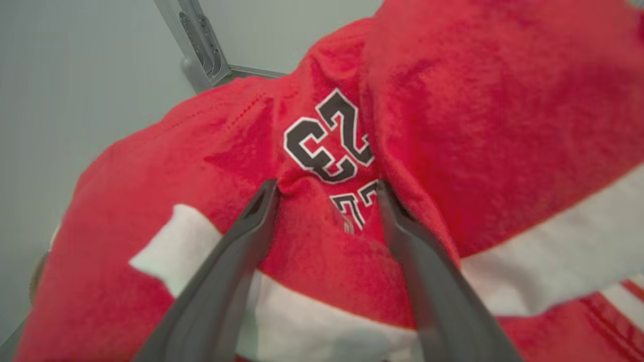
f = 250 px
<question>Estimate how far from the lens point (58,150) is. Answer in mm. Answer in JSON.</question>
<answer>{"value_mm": 369}</answer>
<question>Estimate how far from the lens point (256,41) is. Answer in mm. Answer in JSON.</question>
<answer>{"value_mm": 726}</answer>
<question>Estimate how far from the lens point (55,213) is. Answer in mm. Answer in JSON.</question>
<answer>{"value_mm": 390}</answer>
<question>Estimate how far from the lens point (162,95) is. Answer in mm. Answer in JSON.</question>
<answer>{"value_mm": 497}</answer>
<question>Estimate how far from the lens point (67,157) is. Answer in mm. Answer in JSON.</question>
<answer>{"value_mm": 383}</answer>
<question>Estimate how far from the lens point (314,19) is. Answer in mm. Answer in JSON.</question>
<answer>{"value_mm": 598}</answer>
